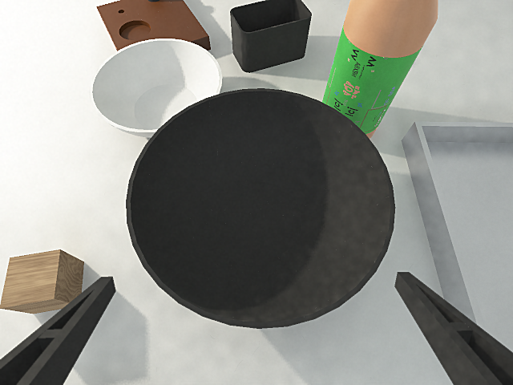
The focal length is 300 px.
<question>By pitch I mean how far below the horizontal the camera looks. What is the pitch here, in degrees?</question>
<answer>about 62°</answer>
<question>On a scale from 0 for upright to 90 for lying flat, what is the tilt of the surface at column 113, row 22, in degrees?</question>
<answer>about 90°</answer>
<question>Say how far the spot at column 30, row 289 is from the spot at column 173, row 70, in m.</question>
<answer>about 0.245 m</answer>
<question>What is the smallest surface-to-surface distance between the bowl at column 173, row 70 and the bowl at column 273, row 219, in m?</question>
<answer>about 0.013 m</answer>
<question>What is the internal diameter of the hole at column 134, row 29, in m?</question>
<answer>about 0.037 m</answer>
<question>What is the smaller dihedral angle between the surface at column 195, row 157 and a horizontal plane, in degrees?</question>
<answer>about 52°</answer>
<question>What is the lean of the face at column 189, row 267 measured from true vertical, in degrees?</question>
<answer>about 43°</answer>
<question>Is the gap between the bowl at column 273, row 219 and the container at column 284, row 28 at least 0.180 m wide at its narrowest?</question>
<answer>nope</answer>
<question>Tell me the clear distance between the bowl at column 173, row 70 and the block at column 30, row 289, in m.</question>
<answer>about 0.108 m</answer>
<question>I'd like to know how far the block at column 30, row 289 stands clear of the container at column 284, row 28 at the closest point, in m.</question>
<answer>about 0.257 m</answer>
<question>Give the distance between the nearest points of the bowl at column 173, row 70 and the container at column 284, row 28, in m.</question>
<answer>about 0.038 m</answer>
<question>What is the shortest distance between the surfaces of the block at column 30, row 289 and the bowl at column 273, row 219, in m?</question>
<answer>about 0.062 m</answer>
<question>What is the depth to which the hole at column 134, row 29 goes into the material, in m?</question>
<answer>about 0.006 m</answer>
